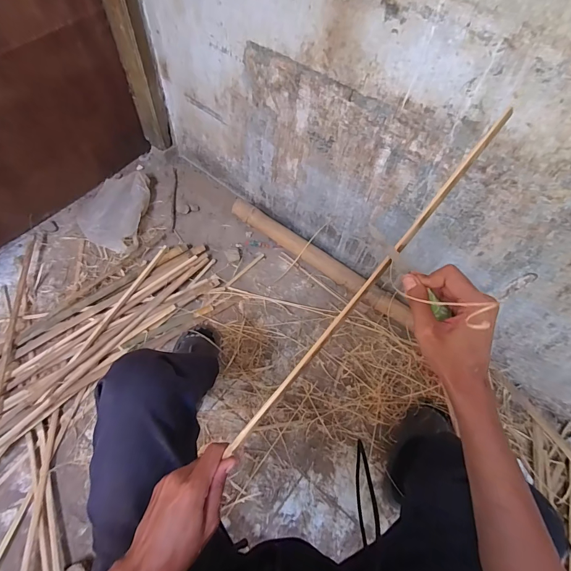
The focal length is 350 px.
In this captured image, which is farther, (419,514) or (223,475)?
(419,514)

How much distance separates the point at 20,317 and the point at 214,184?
2.662 ft

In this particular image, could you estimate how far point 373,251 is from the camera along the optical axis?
1.10 m

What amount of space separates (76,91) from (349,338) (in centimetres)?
116.8

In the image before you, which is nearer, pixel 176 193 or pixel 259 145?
pixel 259 145

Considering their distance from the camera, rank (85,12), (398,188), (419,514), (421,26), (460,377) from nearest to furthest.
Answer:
(460,377) < (419,514) < (421,26) < (398,188) < (85,12)

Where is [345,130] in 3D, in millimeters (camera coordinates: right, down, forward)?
(147, -379, 868)

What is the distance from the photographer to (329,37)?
739 millimetres

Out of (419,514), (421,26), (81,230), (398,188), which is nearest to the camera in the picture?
(419,514)

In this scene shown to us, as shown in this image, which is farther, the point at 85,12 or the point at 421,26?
the point at 85,12

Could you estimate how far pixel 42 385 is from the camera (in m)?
0.98

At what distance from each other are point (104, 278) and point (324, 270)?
751 millimetres

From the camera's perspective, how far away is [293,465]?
3.150 feet

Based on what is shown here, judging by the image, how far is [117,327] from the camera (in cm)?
107.5

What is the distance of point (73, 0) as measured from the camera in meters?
0.97

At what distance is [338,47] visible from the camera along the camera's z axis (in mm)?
738

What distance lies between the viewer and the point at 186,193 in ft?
4.57

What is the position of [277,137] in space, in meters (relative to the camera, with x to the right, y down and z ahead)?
(-0.024, -0.436, 1.039)

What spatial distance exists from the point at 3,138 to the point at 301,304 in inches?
40.72

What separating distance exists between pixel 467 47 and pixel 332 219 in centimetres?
58.7

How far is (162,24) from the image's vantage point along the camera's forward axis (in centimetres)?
103.3

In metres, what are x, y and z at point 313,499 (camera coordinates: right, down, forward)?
(0.073, 0.561, 0.928)

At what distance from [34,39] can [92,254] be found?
0.63 m
